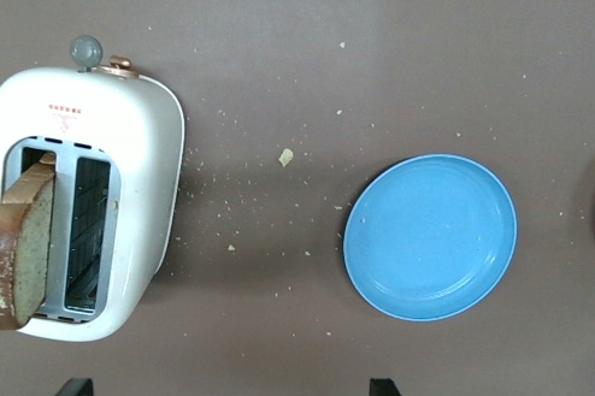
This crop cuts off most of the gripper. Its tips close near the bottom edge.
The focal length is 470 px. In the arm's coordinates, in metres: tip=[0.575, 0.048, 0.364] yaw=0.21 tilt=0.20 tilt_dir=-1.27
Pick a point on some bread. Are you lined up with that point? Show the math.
Bread: at (16, 242)
Going straight down, the gripper lands at: (246, 174)
Offset right in the image: about -0.144 m
Offset up in the image: about 0.007 m (measured parallel to the ground, though from here the point appears below the landing spot)
Image right, in the arm's axes = (cos(yaw), sin(yaw)) = (cos(0.21), sin(0.21)) = (0.978, 0.208)
Image up, in the arm's axes = (-sin(yaw), cos(yaw)) = (-0.208, 0.978)
Move = offset right * image right + offset up * image up = -0.144 * (0.978, 0.208) + 0.007 * (-0.208, 0.978) = (-0.142, -0.023) m
Target = tip + move = (0.575, 0.048) + (-0.142, -0.023) = (0.433, 0.025) m
Length of the move = sqrt((-0.142)^2 + (-0.023)^2) = 0.144 m
Lined up (within 0.02 m)? 0.144 >= 0.02, so no
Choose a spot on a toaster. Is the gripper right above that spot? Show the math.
Toaster: at (110, 123)
Going straight down, the gripper lands at: (246, 174)
Offset right in the image: about -0.097 m
Offset up in the image: about 0.075 m
Image right, in the arm's axes = (cos(yaw), sin(yaw)) = (cos(0.21), sin(0.21)) = (0.978, 0.208)
Image up, in the arm's axes = (-sin(yaw), cos(yaw)) = (-0.208, 0.978)
Move = offset right * image right + offset up * image up = -0.097 * (0.978, 0.208) + 0.075 * (-0.208, 0.978) = (-0.110, 0.053) m
Target = tip + move = (0.575, 0.048) + (-0.110, 0.053) = (0.465, 0.101) m
Length of the move = sqrt((-0.110)^2 + 0.053^2) = 0.122 m
Lined up (within 0.02 m)? 0.122 >= 0.02, so no
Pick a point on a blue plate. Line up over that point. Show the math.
Blue plate: at (431, 228)
Going straight down, the gripper lands at: (246, 174)
Offset right in the image: about 0.214 m
Offset up in the image: about -0.068 m
Image right, in the arm's axes = (cos(yaw), sin(yaw)) = (cos(0.21), sin(0.21)) = (0.978, 0.208)
Image up, in the arm's axes = (-sin(yaw), cos(yaw)) = (-0.208, 0.978)
Move = offset right * image right + offset up * image up = 0.214 * (0.978, 0.208) + (-0.068) * (-0.208, 0.978) = (0.223, -0.022) m
Target = tip + move = (0.575, 0.048) + (0.223, -0.022) = (0.798, 0.026) m
Length of the move = sqrt(0.223^2 + (-0.022)^2) = 0.224 m
Already lined up (within 0.02 m)? 0.224 >= 0.02, so no
